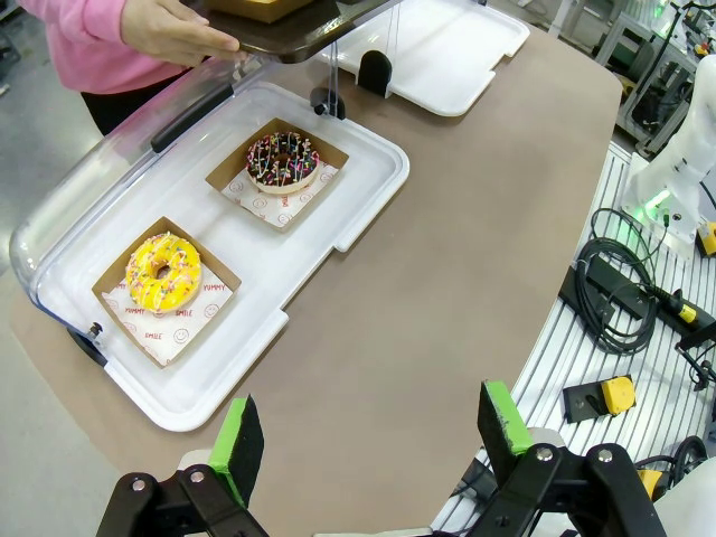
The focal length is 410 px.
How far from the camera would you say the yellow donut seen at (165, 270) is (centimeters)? 43.3 cm
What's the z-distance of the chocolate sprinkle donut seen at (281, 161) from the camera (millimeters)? 492 mm
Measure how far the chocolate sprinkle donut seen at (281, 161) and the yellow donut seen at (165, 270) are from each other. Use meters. 0.196 m
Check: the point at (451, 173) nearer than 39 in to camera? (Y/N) Y
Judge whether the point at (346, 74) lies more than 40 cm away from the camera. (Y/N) Y
